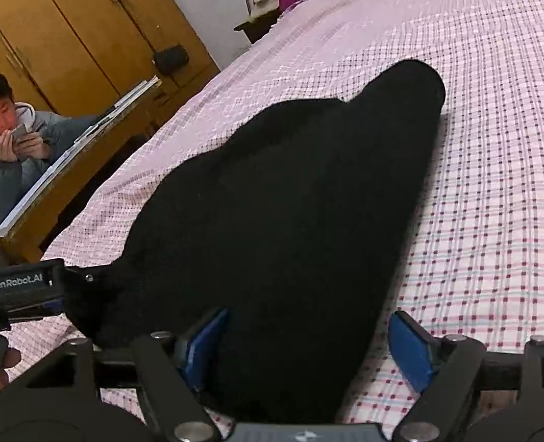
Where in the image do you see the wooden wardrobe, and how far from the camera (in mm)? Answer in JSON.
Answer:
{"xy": [28, 1], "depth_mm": 1676}

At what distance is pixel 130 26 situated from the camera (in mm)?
2224

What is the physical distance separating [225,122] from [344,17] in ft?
1.513

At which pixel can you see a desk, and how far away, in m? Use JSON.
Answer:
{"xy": [69, 164], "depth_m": 0.852}

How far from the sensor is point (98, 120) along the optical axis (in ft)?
3.475

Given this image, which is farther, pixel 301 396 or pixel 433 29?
pixel 433 29

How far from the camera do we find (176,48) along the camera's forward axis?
2.388 m

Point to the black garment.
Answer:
(288, 215)

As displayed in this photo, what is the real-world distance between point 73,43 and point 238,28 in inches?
40.03

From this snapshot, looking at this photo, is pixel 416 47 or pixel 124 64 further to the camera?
pixel 124 64

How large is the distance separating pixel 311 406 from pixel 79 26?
253.9 cm

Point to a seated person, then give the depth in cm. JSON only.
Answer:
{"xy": [7, 145], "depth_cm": 108.9}

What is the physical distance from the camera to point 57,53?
73.57 inches

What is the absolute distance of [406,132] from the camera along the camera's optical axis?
0.209 m

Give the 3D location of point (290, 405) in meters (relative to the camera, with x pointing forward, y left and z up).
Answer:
(0.122, -0.005, -0.063)

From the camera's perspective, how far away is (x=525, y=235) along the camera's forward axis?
144 millimetres

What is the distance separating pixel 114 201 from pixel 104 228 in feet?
0.158

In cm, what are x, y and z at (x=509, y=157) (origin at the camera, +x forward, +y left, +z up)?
(18.3, -12.9, 3.6)

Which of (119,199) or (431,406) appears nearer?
(431,406)

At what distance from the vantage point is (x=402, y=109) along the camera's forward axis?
220mm

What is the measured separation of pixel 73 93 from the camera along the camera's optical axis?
196.9cm
